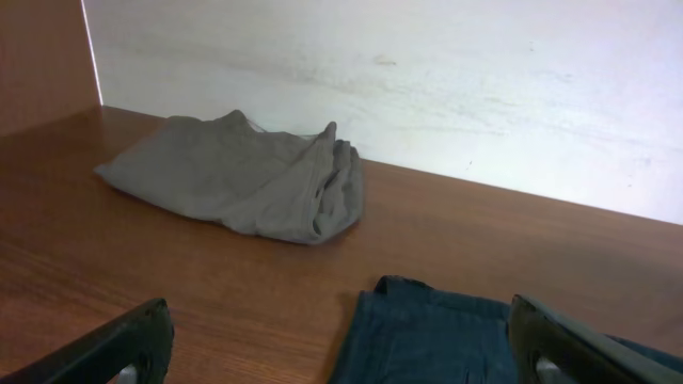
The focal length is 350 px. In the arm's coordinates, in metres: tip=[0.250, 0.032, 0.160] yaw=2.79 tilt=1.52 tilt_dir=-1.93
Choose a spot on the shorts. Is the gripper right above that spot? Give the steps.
Shorts: pixel (438, 331)
Going straight down, the gripper lands: below the image
Offset right in the image ~ 0.111 m
Offset up in the image ~ 0.139 m
Image right, in the arm's axes = (cos(yaw), sin(yaw)) = (cos(2.79), sin(2.79)) = (-0.939, 0.344)
Image up, in the arm's axes = (-sin(yaw), cos(yaw)) = (-0.344, -0.939)
Move = offset right * image right + offset up * image up = 0.111 * (-0.939, 0.344) + 0.139 * (-0.344, -0.939) = (-0.152, -0.092) m
Goal = tip + move = (0.250, 0.032) + (-0.152, -0.092) = (0.098, -0.060) m
Length of the move = sqrt((-0.152)**2 + (-0.092)**2) = 0.178 m
Lined up (within 0.02 m)? 0.178 >= 0.02, so no
